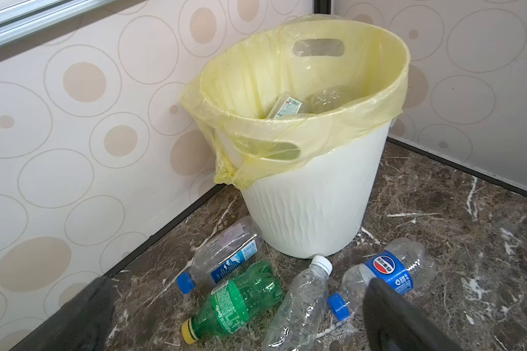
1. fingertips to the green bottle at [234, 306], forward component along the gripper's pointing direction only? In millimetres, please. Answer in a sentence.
In the gripper's forward direction, the gap from the tips to the green bottle at [234, 306] measures 167 millimetres.
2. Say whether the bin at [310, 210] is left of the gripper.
no
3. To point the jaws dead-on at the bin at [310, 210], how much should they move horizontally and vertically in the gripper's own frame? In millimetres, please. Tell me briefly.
You'd move 101 millimetres right and 138 millimetres down.
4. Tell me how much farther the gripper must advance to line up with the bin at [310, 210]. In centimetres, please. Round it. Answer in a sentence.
In the gripper's forward direction, the gap from the tips to the bin at [310, 210] measures 21 centimetres.
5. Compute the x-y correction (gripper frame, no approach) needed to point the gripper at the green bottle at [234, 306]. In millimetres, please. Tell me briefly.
It's 3 millimetres left and 266 millimetres down.
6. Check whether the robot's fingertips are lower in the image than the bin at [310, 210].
Yes.
